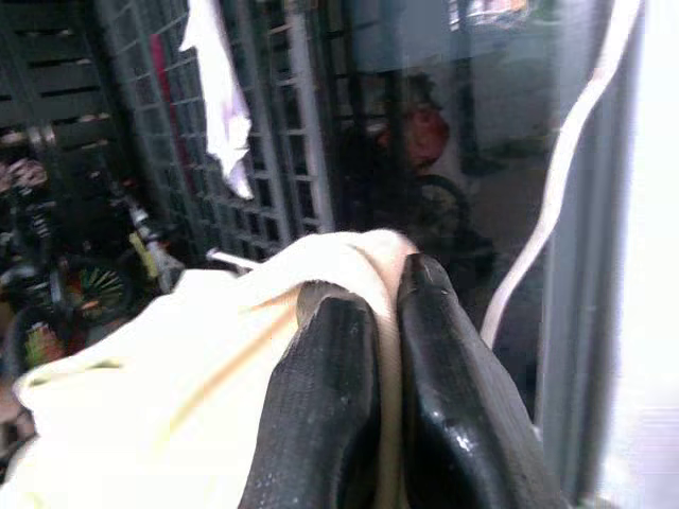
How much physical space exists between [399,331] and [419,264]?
0.050 ft

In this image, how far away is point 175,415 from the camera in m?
0.111

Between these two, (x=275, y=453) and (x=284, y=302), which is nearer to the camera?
(x=275, y=453)

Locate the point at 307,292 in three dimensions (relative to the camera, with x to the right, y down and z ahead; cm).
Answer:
(-0.7, 0.9, 9.4)

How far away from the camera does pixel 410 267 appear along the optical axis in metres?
0.080

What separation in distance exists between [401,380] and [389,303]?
0.012m

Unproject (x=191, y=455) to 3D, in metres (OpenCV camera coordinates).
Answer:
(-0.036, 0.050, 0.105)

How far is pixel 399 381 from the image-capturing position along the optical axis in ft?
0.225

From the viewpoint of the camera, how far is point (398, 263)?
0.081m

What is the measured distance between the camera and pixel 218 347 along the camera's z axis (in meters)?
0.116

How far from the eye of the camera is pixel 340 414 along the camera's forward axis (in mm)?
57

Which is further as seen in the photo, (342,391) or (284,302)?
(284,302)

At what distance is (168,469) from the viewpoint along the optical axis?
10.7 cm

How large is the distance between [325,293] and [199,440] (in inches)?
2.21

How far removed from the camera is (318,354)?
0.205 ft

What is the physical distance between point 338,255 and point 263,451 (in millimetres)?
37

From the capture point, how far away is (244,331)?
0.366 feet

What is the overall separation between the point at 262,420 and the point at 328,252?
0.034 meters

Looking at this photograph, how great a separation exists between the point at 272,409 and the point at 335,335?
14 millimetres

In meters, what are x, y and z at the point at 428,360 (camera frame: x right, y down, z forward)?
(0.013, 0.016, 0.062)
